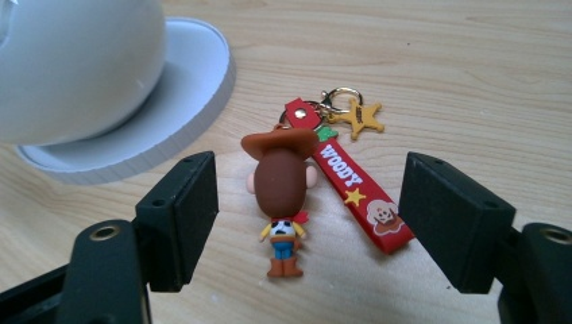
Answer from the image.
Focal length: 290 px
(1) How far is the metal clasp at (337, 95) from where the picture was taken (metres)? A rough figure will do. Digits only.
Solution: 0.20
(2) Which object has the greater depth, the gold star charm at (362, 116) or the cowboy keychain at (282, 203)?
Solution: gold star charm
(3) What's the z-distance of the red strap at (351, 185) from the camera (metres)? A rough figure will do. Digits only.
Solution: 0.15
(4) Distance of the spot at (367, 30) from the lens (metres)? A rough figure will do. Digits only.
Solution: 0.23
